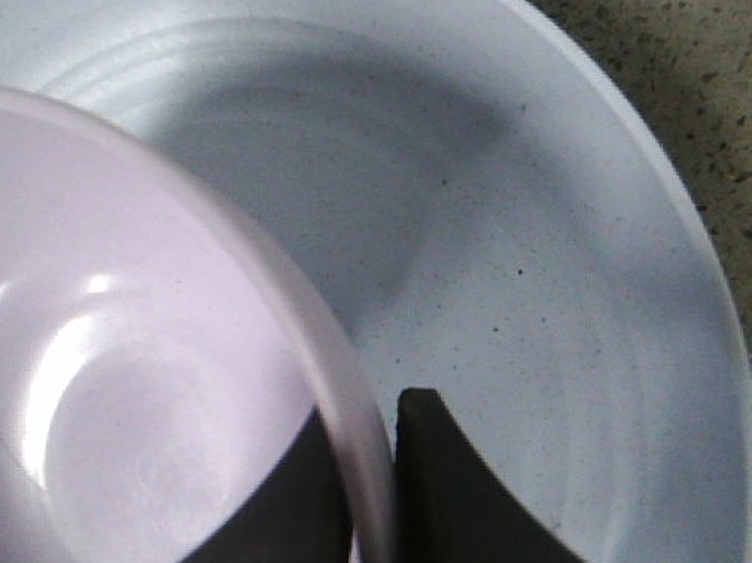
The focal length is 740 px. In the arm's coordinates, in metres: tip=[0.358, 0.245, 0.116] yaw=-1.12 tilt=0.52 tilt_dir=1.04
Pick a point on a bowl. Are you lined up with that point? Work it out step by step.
Bowl: at (121, 353)
Spot straight below the gripper: (387, 442)
Error right in the image ≈ -0.062 m
Error up in the image ≈ 0.012 m
Image right, in the arm's axes = (cos(yaw), sin(yaw)) = (cos(-1.12), sin(-1.12)) = (0.436, -0.900)
Image up, in the arm's axes = (-sin(yaw), cos(yaw)) = (0.900, 0.436)
Move = error right × image right + error up × image up = -0.062 × (0.436, -0.900) + 0.012 × (0.900, 0.436) = (-0.016, 0.061) m
Target = tip + move = (0.358, 0.245) + (-0.016, 0.061) = (0.342, 0.306) m
Length of the move = √((-0.016)² + 0.061²) = 0.063 m
Lined up (within 0.02 m)? 0.063 ≥ 0.02, so no
